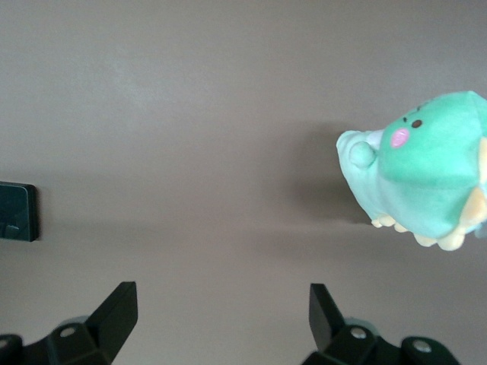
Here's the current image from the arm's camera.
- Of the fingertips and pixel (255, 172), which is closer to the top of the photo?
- Pixel (255, 172)
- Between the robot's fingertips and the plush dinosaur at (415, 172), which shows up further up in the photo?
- The plush dinosaur at (415, 172)
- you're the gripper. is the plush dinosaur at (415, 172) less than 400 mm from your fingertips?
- Yes
